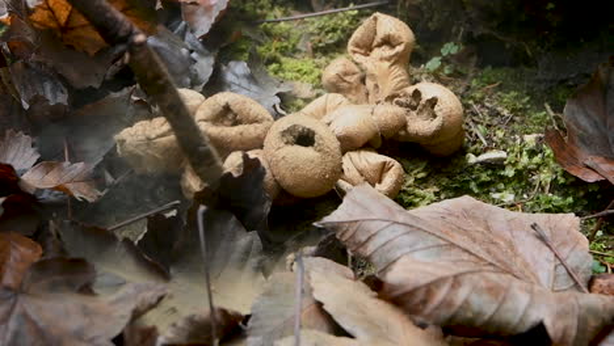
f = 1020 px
Prompt: Looking at this photo, what's the depth of the bare stick branch at <146, 215>? Tell me briefly.
Response: 34.2 cm.

Prompt: Looking at this photo, what's the depth of the cluster of puffball mushrooms? Tell me briefly.
Response: 38.0 cm.

Prompt: Looking at this photo, what's the depth of the tan mushroom at <383, 55>? Tell me briefly.
Response: 44.0 cm.

Prompt: Looking at this photo, what's the depth of the brown leaf at <62, 180>? Tell me briefly.
Response: 36.0 cm.

